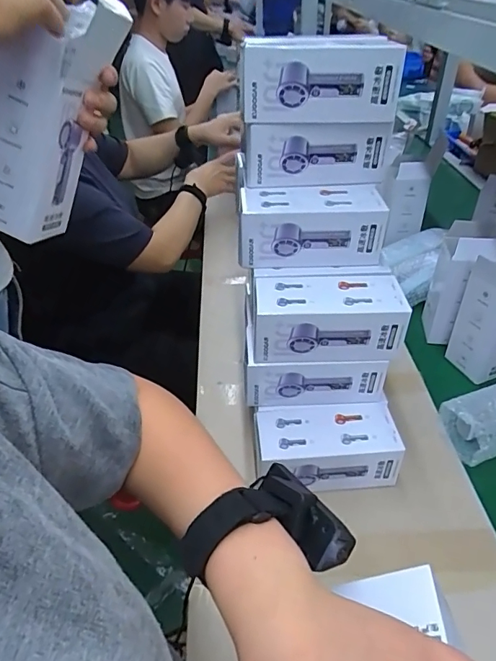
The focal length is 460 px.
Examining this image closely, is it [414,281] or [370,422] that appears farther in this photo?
[414,281]

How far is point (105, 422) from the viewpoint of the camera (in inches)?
11.06

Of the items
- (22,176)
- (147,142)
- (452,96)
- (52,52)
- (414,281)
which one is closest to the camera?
(52,52)

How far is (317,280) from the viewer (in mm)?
530

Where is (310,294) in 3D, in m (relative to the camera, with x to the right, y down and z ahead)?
(0.069, -0.039, 0.505)

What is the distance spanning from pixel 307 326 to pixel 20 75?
1.175 ft

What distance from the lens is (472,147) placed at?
1.450 metres

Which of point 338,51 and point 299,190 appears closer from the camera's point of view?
point 338,51

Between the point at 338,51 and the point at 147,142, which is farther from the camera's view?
the point at 147,142

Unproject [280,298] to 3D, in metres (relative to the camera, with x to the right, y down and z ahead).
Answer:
(0.035, -0.035, 0.495)

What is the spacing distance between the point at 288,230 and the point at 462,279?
37.4cm

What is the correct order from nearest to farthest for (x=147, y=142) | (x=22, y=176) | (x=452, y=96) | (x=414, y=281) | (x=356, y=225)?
(x=22, y=176), (x=356, y=225), (x=414, y=281), (x=147, y=142), (x=452, y=96)

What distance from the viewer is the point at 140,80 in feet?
4.680

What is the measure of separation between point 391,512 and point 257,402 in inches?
8.21

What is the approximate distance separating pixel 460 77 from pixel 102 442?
6.603 feet

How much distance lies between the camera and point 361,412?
1.820ft

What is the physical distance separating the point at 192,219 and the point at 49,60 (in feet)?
2.137

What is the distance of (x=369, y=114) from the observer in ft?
1.635

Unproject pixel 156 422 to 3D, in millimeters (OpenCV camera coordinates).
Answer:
(-64, 64, 321)

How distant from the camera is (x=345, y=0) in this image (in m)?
1.049

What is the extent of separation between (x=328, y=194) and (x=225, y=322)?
44.6 centimetres

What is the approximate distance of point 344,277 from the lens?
533mm

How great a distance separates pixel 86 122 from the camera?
0.469 meters
